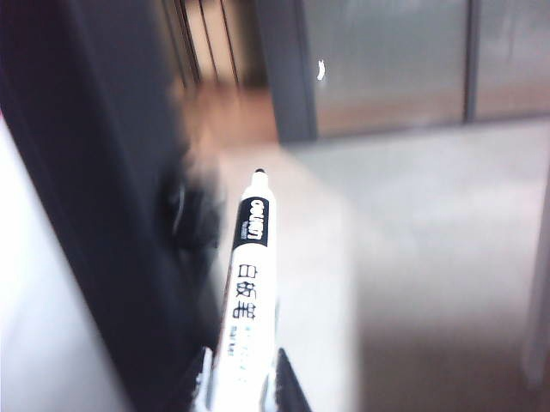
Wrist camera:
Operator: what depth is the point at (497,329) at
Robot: 46.0 inches
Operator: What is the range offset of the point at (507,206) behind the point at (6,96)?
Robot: 64.7 inches
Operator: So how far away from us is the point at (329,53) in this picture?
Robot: 98.7 inches
